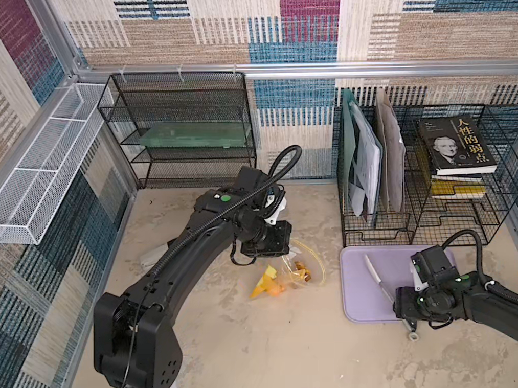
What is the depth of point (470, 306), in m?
0.631
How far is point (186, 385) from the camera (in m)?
0.850
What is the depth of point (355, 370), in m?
0.871
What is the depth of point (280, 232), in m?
0.760
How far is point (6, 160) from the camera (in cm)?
73.4
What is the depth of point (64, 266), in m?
0.912
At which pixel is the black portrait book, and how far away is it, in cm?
(453, 146), 99.6 cm
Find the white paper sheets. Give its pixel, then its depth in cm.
(370, 159), 90.3 cm
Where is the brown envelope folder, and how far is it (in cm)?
(391, 118), 94.2 cm
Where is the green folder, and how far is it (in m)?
(348, 108), 1.007 m
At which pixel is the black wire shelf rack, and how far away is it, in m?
(172, 126), 1.084 m
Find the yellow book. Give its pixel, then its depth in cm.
(452, 186), 92.2 cm
